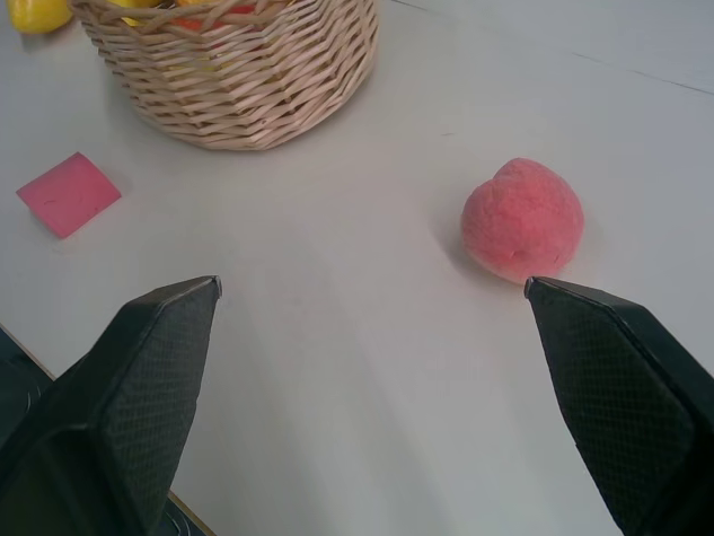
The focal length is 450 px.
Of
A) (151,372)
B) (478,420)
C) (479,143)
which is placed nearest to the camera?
(151,372)

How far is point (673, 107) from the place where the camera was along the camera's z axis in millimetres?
298

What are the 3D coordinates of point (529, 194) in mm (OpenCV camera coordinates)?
(81, -34, 209)

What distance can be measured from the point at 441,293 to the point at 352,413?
80 mm

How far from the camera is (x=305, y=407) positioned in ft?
0.744

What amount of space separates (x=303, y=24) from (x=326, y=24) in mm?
14

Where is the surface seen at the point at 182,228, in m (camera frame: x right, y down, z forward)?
(-0.117, -0.026, 0.296)

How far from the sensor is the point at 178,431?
0.077m

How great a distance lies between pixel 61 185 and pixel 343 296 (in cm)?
20.6

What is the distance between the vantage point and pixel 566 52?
33.9 centimetres

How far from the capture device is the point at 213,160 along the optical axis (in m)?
0.319

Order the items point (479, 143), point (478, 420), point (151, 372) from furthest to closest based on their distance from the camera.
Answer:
point (479, 143), point (478, 420), point (151, 372)

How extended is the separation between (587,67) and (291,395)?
31.1cm

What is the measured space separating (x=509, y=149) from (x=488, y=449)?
0.189 meters

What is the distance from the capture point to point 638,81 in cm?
31.5

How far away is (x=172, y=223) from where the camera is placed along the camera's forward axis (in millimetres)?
298

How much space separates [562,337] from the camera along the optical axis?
3.45 inches

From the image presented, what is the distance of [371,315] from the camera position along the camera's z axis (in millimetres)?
248

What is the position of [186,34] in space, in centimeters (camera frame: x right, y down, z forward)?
(-8.8, -12.1, 22.8)

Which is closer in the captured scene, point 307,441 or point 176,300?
point 176,300

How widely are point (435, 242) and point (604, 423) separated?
196 mm

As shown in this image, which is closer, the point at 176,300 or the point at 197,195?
the point at 176,300
